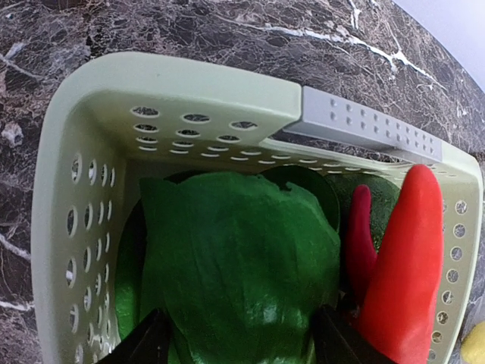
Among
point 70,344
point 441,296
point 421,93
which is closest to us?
point 70,344

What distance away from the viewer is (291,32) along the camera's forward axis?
16.6 centimetres

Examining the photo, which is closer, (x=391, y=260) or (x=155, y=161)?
(x=391, y=260)

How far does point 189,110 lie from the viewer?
67mm

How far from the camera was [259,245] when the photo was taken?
0.242ft

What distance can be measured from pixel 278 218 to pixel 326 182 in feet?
0.14

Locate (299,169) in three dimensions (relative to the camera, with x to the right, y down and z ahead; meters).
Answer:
(0.029, -0.006, 0.114)

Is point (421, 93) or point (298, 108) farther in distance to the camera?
point (421, 93)

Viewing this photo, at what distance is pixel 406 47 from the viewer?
0.21m

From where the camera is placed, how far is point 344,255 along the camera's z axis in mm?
99

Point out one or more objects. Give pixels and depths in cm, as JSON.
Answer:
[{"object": "chili peppers", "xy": [401, 265], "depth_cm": 6.7}, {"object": "leafy vegetable", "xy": [242, 258], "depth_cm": 7.3}, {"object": "basket", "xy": [60, 190], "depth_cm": 5.3}]

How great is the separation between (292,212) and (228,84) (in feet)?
0.14

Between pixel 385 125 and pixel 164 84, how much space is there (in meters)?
0.07

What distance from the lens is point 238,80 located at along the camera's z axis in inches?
2.46

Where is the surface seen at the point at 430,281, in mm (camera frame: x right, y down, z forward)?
(63, 32, 64)

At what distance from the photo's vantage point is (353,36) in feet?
0.61

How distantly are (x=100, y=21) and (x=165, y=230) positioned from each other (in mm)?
139

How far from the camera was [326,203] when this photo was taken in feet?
0.34
